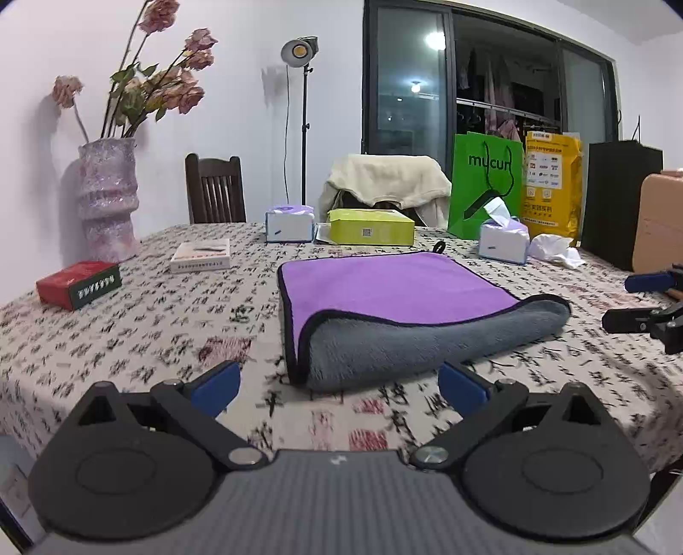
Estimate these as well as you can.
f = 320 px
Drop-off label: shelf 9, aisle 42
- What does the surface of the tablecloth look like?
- It is off-white and covered in dark, writing-like marks with some reddish patches.
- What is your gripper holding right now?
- Nothing, it's empty.
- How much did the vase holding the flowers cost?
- Can't tell from the photo.
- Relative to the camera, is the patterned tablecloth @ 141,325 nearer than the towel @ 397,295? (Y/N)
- Y
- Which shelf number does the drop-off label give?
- The label gives shelf 9.
